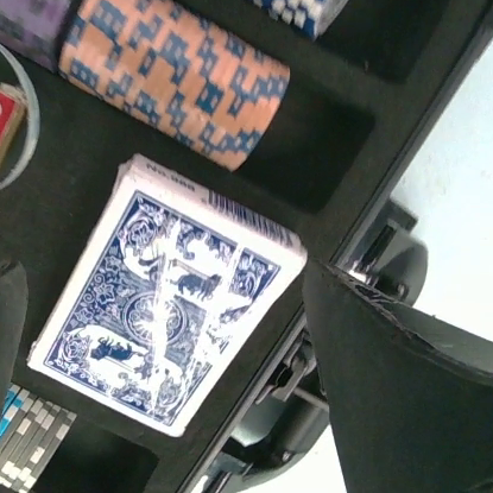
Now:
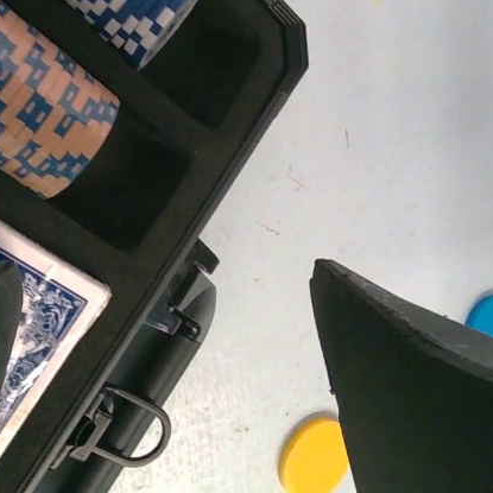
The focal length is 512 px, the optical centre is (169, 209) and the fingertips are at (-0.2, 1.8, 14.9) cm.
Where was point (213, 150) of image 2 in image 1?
[400, 105]
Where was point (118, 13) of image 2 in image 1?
out of view
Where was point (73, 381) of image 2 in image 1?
[270, 332]
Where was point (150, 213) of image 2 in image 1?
[336, 175]
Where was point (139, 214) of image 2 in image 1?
[325, 177]
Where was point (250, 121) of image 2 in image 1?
[446, 67]
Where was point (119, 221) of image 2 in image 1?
[310, 183]
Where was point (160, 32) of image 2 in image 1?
out of view
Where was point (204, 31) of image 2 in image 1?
out of view
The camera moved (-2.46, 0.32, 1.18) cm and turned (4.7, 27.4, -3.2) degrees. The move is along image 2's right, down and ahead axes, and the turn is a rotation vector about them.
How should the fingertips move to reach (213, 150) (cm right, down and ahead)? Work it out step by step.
Same point in image 1: (400, 105)
Lens distortion: small
Corrected for the turn = (400, 105) rotated by (-4.7, -27.4, 3.2) degrees = (144, 161)
Shift in x = 144 - 213 = -69 px
Pixels from centre = 144 - 169 = -25 px
Depth = (focal length * move right - pixels from centre * move ahead) / shift = (512 * (-2.46) - (-25) * 1.18) / (-69) = (-1259.52 - (-29.5)) / (-69) = -1230.02 / (-69) = 17.8 cm
Right of the camera = (x - centre x) * depth / focal length = (213 - 169) * 17.8 / 512 = 1.5 cm
Down from the camera = (y - centre y) * depth / focal length = (150 - 209) * 17.8 / 512 = -2.1 cm
Offset = (right, down, depth) - fingertips = (1.5, -2.1, 17.8) - (-0.2, 1.8, 14.9) = (1.7, -3.9, 2.9) cm
Between the fingers? no
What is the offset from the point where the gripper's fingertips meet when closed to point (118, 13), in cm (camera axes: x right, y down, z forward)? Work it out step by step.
Same point in image 1: out of view, so can't triangulate
Depth by eye ≈ 15.1 cm
Right of the camera = (x - centre x) * depth / focal length = (118 - 169) * 15.1 / 512 = -1.5 cm
Down from the camera = (y - centre y) * depth / focal length = (13 - 209) * 15.1 / 512 = -5.8 cm
Offset = (right, down, depth) - fingertips = (-1.5, -5.8, 15.1) - (-0.2, 1.8, 14.9) = (-1.3, -7.6, 0.2) cm
Between the fingers? no
